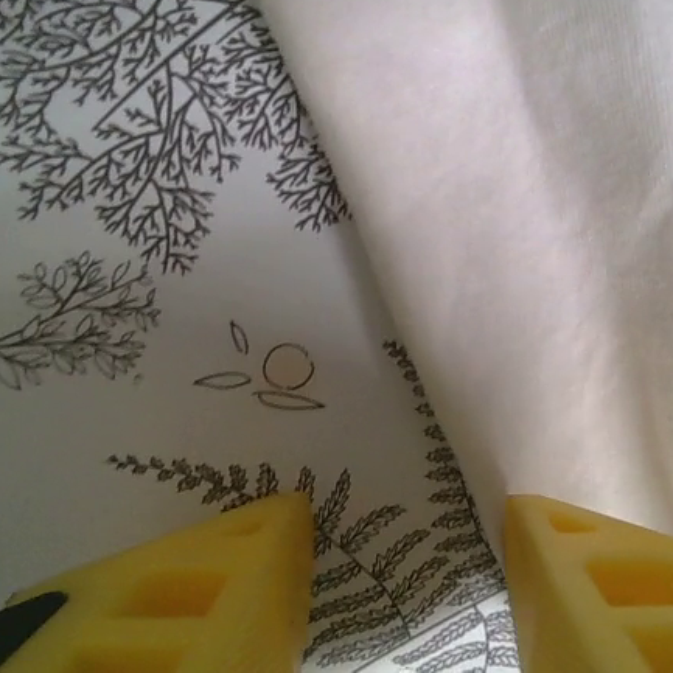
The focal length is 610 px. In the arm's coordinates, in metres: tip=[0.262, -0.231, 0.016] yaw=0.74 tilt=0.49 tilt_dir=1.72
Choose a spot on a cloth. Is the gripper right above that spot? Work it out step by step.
Cloth: pixel (605, 143)
Spot straight below the gripper: (402, 512)
Error right in the image ≈ 0.036 m
Error up in the image ≈ 0.060 m
Image right, in the arm's axes = (cos(yaw), sin(yaw)) = (cos(0.74), sin(0.74)) = (0.738, 0.674)
Image up, in the arm's axes = (-sin(yaw), cos(yaw)) = (-0.674, 0.738)
Move = error right * image right + error up * image up = 0.036 * (0.738, 0.674) + 0.060 * (-0.674, 0.738) = (-0.014, 0.069) m
Target = tip + move = (0.262, -0.231) + (-0.014, 0.069) = (0.248, -0.162) m
Length of the move = sqrt((-0.014)^2 + 0.069^2) = 0.070 m
Lined up (within 0.02 m)? 0.070 >= 0.02, so no
